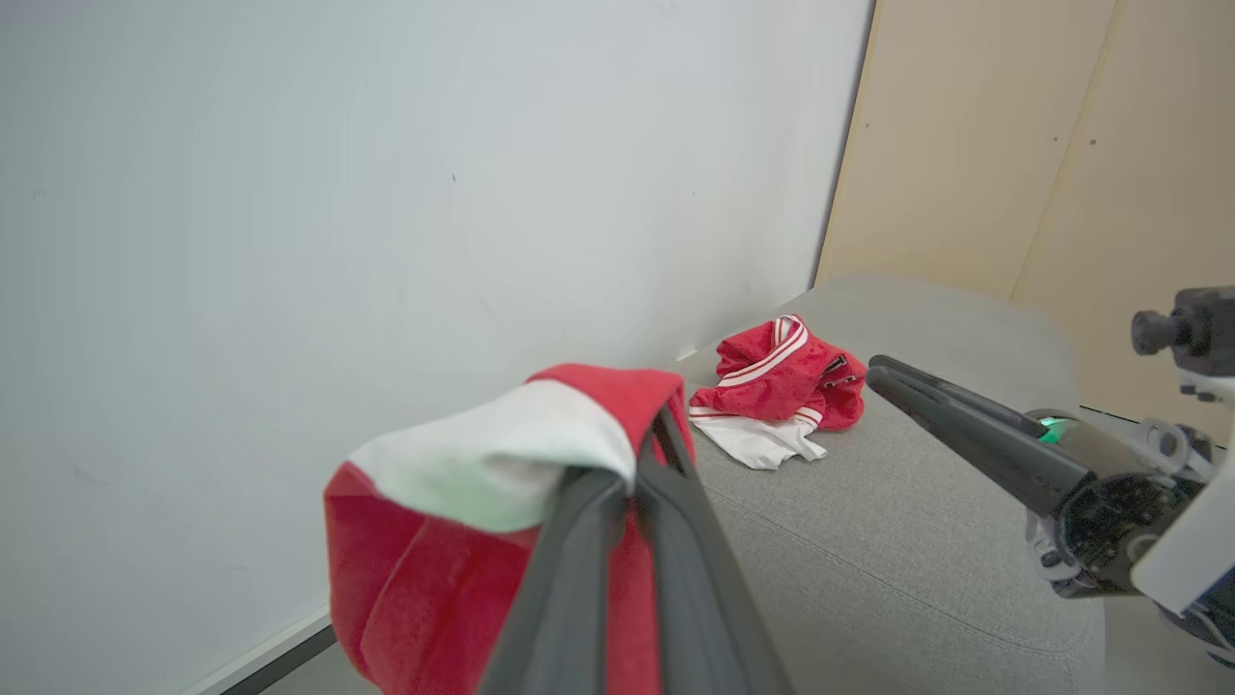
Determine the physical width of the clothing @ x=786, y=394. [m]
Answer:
Approximately 0.164 m
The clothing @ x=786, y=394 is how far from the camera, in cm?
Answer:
Approximately 52.0 cm
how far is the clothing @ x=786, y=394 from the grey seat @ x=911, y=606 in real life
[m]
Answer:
Approximately 0.226 m
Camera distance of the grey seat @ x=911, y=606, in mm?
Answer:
Approximately 399 mm
